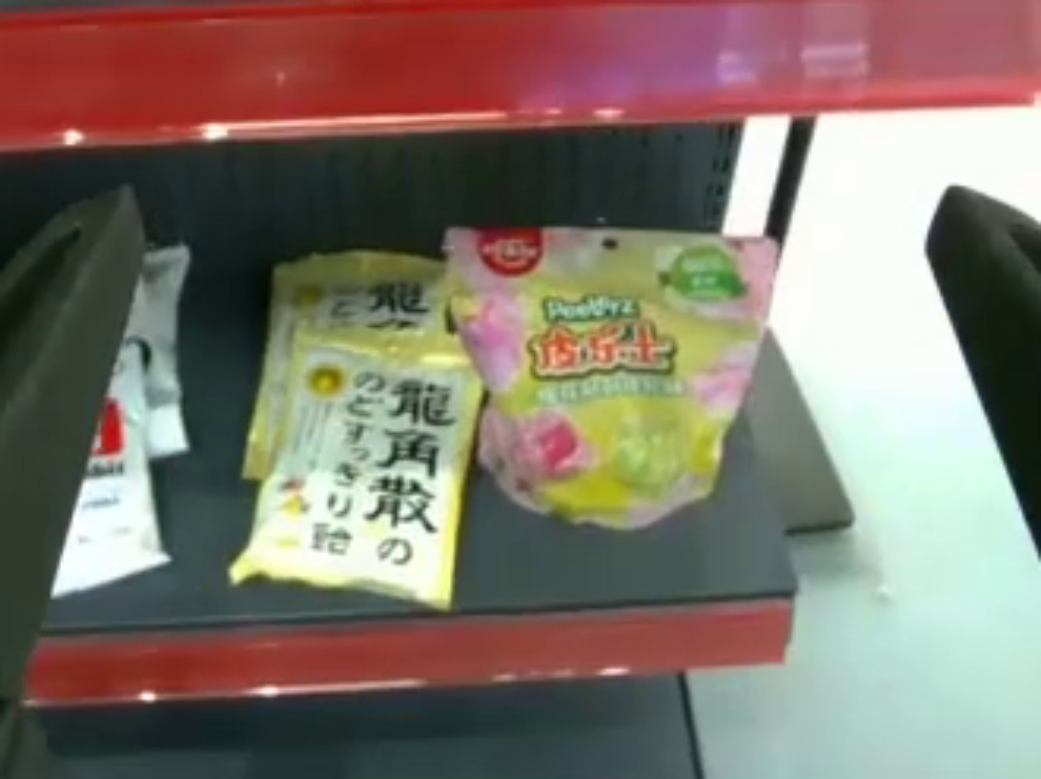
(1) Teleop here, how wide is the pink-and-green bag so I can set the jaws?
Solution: Approximately 6.0 inches
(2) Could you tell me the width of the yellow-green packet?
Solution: Approximately 4.7 inches
